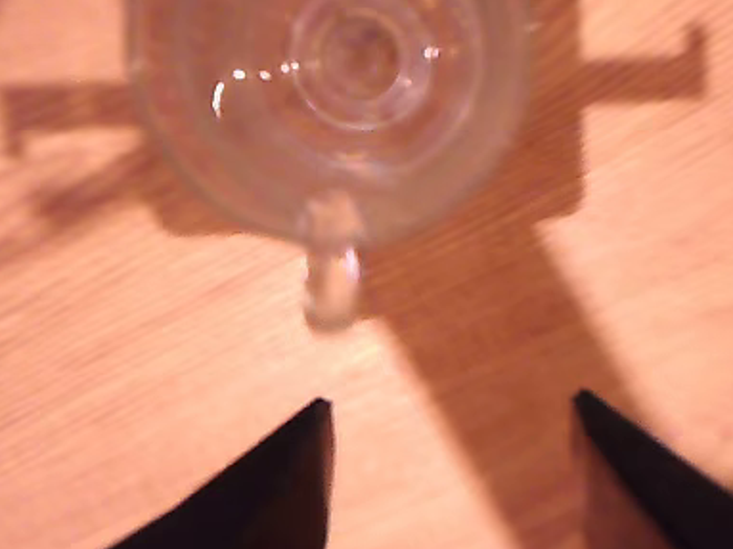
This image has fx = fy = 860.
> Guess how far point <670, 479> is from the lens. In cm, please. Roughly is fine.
10 centimeters
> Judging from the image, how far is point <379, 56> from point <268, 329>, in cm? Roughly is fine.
9 centimeters
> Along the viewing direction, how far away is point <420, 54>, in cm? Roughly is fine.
24 centimeters
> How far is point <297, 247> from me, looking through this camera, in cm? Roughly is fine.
25 centimeters
